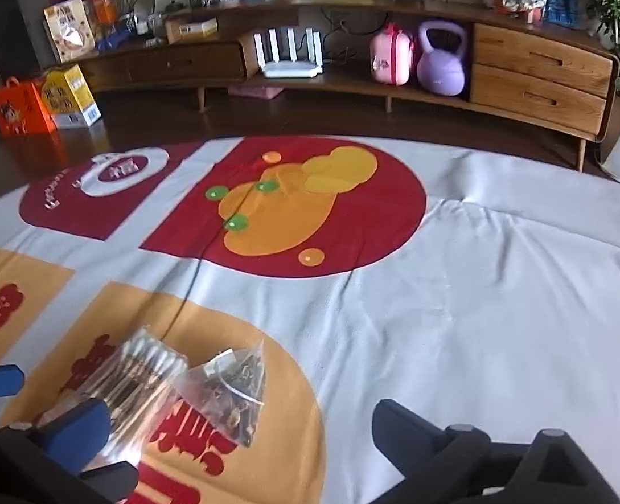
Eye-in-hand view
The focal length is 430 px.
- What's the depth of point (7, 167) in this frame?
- 5.2 feet
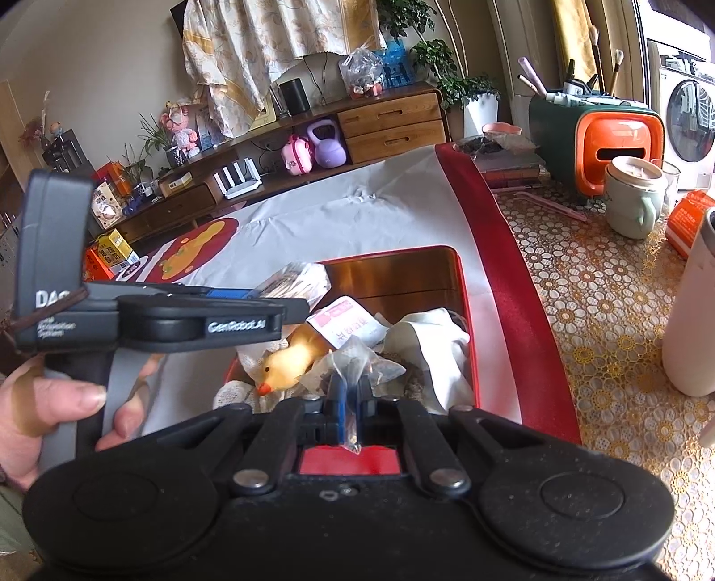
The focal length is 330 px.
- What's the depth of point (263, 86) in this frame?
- 4.8 feet
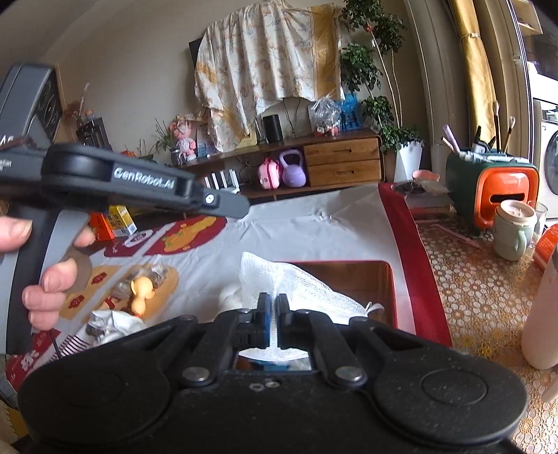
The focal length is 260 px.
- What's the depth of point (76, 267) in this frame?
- 0.4 feet
